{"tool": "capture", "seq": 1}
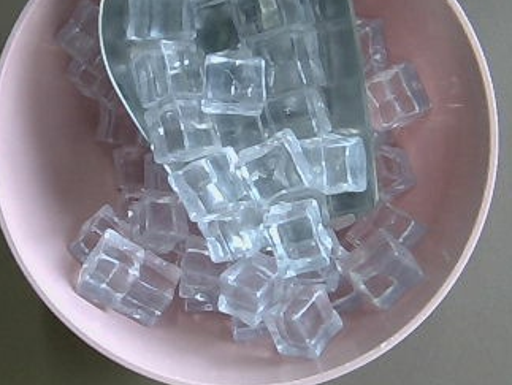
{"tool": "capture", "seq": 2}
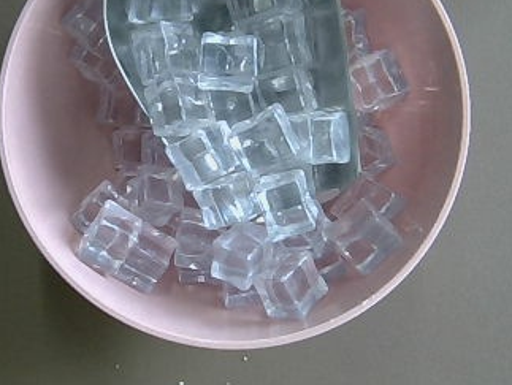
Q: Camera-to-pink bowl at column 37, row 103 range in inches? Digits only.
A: 12.9
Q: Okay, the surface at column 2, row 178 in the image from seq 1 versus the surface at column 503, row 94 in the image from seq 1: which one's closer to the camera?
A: surface at column 2, row 178 in the image from seq 1
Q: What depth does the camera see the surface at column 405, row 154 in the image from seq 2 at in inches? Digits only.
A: 14.3
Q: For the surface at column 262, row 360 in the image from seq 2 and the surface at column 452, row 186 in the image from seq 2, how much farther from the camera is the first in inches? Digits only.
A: 3.3
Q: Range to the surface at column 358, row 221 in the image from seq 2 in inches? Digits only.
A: 13.1
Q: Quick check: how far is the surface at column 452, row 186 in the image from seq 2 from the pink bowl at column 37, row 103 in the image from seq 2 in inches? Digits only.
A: 7.3
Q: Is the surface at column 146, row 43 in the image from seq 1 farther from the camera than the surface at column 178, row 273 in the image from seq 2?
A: no
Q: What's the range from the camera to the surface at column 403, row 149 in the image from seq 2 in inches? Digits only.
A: 14.3
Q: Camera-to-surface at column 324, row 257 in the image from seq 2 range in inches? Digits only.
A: 13.1
